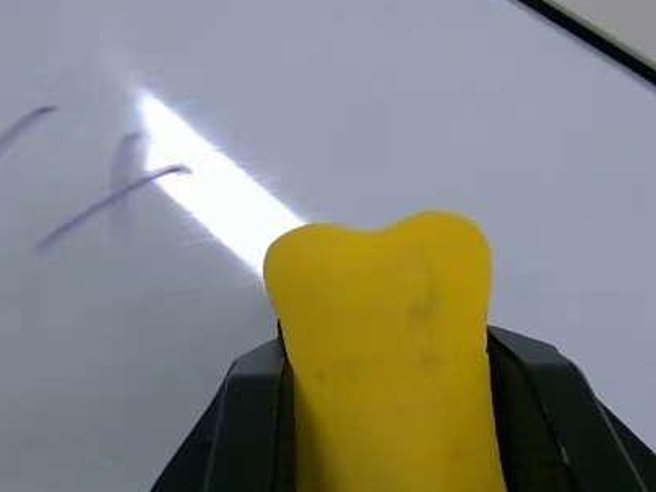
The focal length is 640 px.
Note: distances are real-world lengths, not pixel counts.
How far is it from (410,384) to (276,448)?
2.1cm

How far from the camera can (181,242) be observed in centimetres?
15.5

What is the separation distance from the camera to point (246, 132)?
0.536ft

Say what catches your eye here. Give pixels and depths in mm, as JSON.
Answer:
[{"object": "small yellow block eraser", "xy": [385, 447], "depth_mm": 78}]

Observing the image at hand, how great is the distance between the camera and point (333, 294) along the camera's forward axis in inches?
3.50

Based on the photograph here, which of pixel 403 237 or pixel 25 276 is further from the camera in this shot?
pixel 25 276

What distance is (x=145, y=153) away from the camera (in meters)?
0.165

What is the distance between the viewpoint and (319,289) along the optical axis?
90mm

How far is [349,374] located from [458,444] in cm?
1.6

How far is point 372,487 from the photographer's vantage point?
0.076 m

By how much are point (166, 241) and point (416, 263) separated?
83mm

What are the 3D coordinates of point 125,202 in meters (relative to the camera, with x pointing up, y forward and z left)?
(0.011, 0.160, 0.050)

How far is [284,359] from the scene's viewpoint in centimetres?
8.6

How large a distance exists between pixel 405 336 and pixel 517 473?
0.022m

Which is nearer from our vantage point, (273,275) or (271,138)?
(273,275)

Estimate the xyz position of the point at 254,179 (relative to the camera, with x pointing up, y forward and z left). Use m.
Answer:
(0.016, 0.159, 0.018)

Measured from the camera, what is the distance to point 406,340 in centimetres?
8.4

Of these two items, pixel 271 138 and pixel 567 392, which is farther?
pixel 271 138
